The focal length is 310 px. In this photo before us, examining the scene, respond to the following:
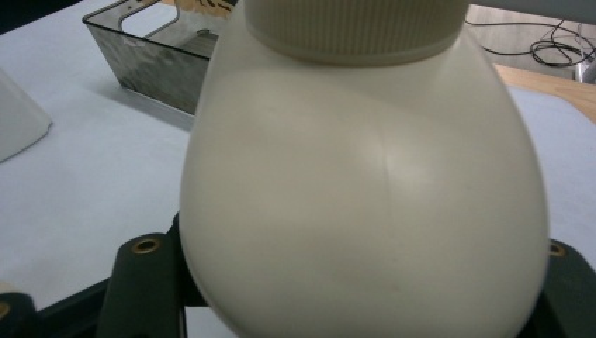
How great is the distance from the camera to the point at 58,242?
0.23m

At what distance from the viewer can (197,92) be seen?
27.7cm

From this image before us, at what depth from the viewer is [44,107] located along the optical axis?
33.0cm

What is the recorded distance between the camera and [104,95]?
34.3 centimetres

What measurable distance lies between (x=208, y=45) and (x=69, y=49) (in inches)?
7.60

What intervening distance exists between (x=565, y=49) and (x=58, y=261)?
2063 mm

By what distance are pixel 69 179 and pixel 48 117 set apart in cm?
9.2

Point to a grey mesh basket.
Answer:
(151, 64)

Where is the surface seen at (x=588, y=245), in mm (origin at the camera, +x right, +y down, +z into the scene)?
(207, 55, 217)

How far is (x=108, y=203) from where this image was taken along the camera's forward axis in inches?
9.72

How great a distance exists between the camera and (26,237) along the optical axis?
229 millimetres

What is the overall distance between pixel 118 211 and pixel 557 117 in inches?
16.43

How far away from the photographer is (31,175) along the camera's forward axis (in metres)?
0.27

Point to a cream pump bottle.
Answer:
[366,196]

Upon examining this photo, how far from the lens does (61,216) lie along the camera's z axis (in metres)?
0.24

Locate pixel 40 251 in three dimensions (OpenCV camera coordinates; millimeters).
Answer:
(-188, 60, 221)

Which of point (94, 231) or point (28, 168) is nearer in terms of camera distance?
point (94, 231)

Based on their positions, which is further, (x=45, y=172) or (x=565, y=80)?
(x=565, y=80)

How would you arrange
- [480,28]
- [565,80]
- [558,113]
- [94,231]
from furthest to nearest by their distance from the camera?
[480,28], [565,80], [558,113], [94,231]
